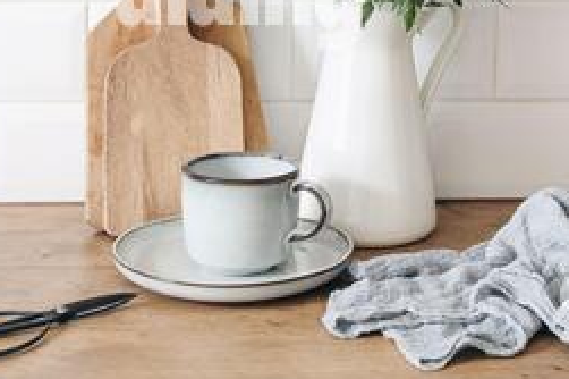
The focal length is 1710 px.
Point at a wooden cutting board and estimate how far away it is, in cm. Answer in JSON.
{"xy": [164, 110], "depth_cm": 150.6}
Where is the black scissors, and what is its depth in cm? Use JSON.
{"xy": [17, 325], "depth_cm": 126.0}
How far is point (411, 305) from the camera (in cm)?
128.6
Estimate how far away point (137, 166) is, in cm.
149.5
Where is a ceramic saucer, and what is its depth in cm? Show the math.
Location: (205, 284)
Edges: (116, 262), (341, 271)
Apparent size = √((341 - 116)² + (271 - 262)²) = 225 px
True size ≈ 17.8 cm
Distance = focal length × true size / apparent size = 1710 × 17.8 / 225 = 135.3 cm
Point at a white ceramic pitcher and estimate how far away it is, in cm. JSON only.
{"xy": [375, 121], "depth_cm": 144.4}
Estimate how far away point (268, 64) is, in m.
1.60
